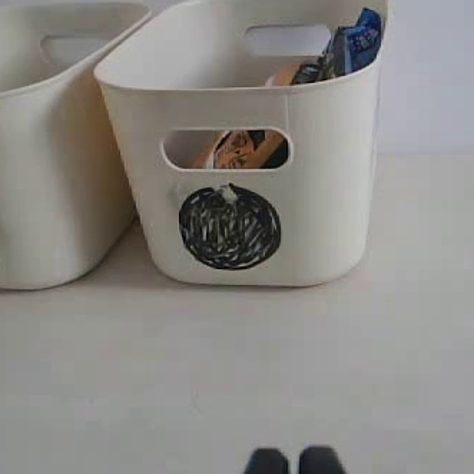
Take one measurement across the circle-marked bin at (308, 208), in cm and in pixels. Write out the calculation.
True span ≈ 16.2 cm
Edge pixels: (119, 140), (375, 140)
Apparent span = 375 − 119 = 256 px
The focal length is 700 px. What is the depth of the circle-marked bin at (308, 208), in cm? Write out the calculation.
Depth = focal length × true span ÷ apparent span = 700 × 16.2 ÷ 256 = 44.3 cm
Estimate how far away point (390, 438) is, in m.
0.365
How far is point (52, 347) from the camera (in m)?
0.452
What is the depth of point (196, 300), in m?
0.485
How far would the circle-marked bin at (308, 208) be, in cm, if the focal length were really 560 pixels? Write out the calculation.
Depth = focal length × true span ÷ apparent span = 560 × 16.2 ÷ 256 = 35.4 cm
